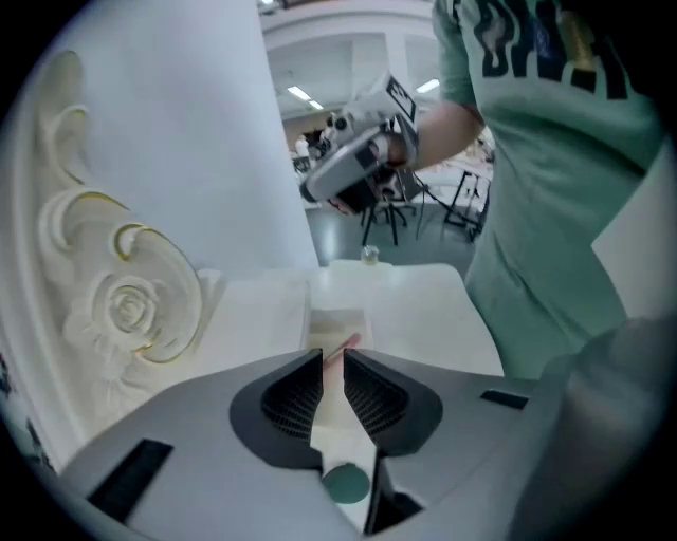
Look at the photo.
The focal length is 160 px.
Where along the depth axis is pixel (233, 267), counting from the camera? A rough figure will do. Tell me briefly. Answer: About 265 millimeters.
Give me the range from the camera to pixel (202, 300). A rough figure will do. Answer in a sentence. Answer: Pixel (202, 300) sits about 157 millimeters away.
What's the distance to pixel (417, 222) from the camera position? A rough figure will do. Tell me briefly. Answer: About 2199 millimeters from the camera.
Which is at a greater distance from the camera, pixel (350, 124) or pixel (442, 269)? Answer in a sentence. Answer: It's pixel (442, 269).
So how far away from us is pixel (207, 259) in this picture? A rough figure will do. Tell me briefly. Answer: About 205 millimeters from the camera.
How far is pixel (330, 231) from me, looking through this camera? A rough figure will do. Answer in a sentence. Answer: The camera is 2293 millimeters from pixel (330, 231).
